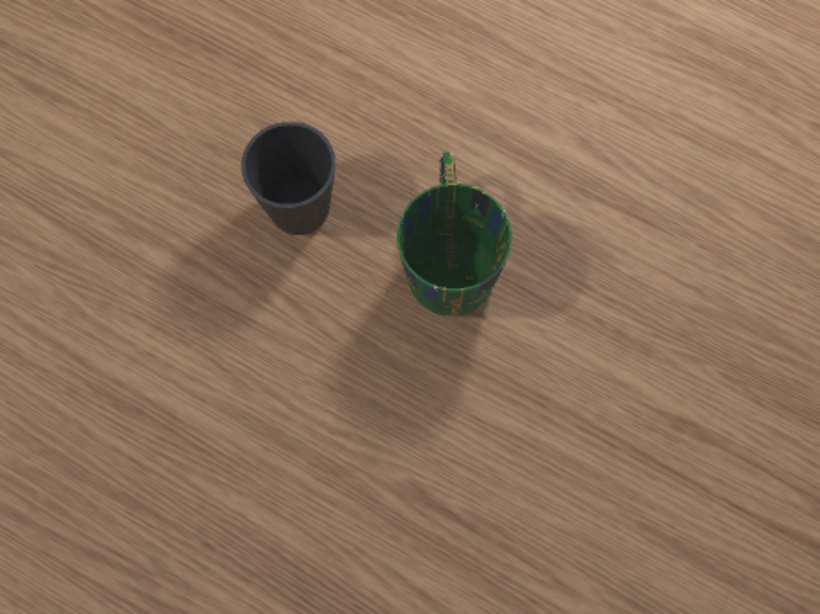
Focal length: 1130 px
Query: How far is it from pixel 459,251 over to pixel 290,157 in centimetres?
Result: 15
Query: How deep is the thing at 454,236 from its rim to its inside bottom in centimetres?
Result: 7
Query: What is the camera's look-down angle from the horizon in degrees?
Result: 73
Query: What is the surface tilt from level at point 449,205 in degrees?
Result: 85
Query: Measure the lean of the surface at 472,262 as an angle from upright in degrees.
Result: 90
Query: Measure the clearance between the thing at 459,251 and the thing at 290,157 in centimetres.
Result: 6
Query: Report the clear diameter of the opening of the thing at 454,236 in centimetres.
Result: 8
